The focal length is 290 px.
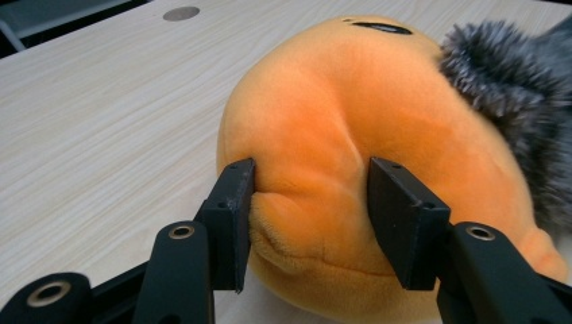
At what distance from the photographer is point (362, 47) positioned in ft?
0.337

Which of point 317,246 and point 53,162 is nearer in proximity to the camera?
point 317,246

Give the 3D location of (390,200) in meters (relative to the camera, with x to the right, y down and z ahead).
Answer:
(0.029, 0.011, 0.082)

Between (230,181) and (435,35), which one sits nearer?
(230,181)

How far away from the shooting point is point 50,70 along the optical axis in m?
0.315

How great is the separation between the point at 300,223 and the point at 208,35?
0.319 metres

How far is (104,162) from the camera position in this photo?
21.4 cm

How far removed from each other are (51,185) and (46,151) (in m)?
0.042

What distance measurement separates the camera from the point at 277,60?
11.0 cm

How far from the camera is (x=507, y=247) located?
0.061 m

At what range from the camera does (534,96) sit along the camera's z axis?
0.364 feet

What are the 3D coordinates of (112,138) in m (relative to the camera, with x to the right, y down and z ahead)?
(-0.138, -0.019, 0.232)

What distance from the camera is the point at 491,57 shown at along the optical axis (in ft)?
0.317

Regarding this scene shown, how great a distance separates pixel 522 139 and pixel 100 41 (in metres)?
0.428

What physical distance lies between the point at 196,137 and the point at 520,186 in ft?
0.649

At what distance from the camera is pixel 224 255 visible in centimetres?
7.2

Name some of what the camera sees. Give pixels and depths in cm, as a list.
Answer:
- orange plush (350, 101): 10.5 cm

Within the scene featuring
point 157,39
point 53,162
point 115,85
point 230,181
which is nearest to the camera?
point 230,181
